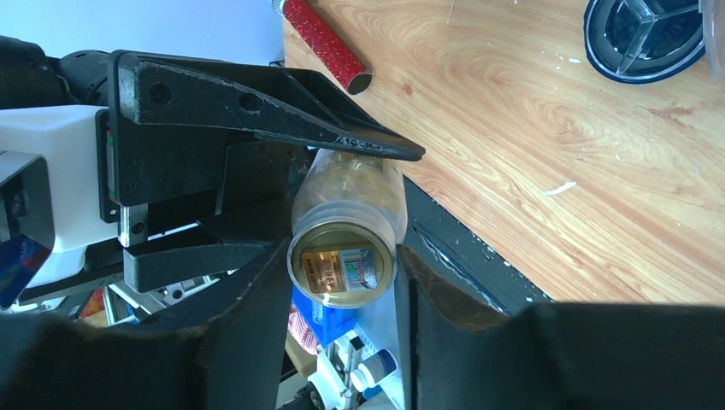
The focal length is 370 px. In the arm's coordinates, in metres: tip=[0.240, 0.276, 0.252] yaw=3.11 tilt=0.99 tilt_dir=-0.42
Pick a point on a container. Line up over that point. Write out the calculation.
Container: pixel (348, 209)
Where the gripper would land: (621, 126)
Gap right in the image ≈ 0.007 m (measured parallel to the ground, though from here the point appears left of the landing spot)
Gap up in the image ≈ 0.022 m (measured parallel to the ground, though from here the point appears below the landing spot)
Image right, in the arm's axes = (cos(yaw), sin(yaw)) = (cos(3.11), sin(3.11)) = (-1.000, 0.032)
Image up, in the arm's axes = (-sin(yaw), cos(yaw)) = (-0.032, -1.000)
Move = gap right × image right + gap up × image up = 0.007 × (-1.000, 0.032) + 0.022 × (-0.032, -1.000) = (-0.008, -0.022) m
Goal = tip + move = (0.240, 0.276) + (-0.008, -0.022) = (0.232, 0.254) m
Distance to move = √((-0.008)² + (-0.022)²) = 0.023 m
Already lined up (within 0.02 m)? 0.023 ≥ 0.02, so no
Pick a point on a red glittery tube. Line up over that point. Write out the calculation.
Red glittery tube: pixel (336, 55)
Where the gripper would land: (621, 126)
Gap right in the image ≈ -0.348 m
Gap up in the image ≈ 0.005 m
Image right, in the arm's axes = (cos(yaw), sin(yaw)) = (cos(3.11), sin(3.11)) = (-1.000, 0.032)
Image up, in the arm's axes = (-sin(yaw), cos(yaw)) = (-0.032, -1.000)
Move = gap right × image right + gap up × image up = -0.348 × (-1.000, 0.032) + 0.005 × (-0.032, -1.000) = (0.348, -0.016) m
Goal = tip + move = (0.240, 0.276) + (0.348, -0.016) = (0.588, 0.260) m
Distance to move = √(0.348² + (-0.016)²) = 0.348 m
Already lined up (within 0.02 m)? 0.348 ≥ 0.02, so no
